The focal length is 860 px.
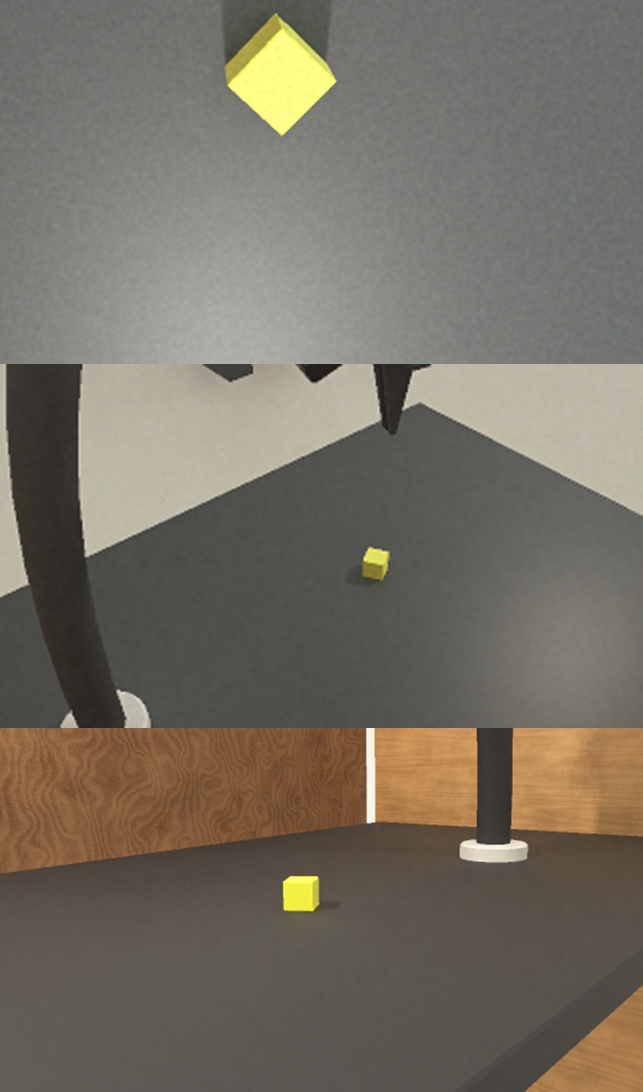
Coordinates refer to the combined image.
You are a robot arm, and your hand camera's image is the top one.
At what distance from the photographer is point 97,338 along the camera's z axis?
0.366 m

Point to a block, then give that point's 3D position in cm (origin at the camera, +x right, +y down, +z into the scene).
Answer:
(278, 75), at (-1.6, -3.7, 30.6)

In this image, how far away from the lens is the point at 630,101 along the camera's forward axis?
0.359 metres

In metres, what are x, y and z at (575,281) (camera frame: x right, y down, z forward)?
(0.110, 0.044, 0.387)

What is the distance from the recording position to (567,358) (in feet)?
1.320

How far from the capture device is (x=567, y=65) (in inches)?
13.75

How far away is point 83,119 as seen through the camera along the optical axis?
330 millimetres

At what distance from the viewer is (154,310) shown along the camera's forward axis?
0.365 meters

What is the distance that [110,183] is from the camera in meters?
0.341

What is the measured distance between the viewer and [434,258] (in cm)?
37.4
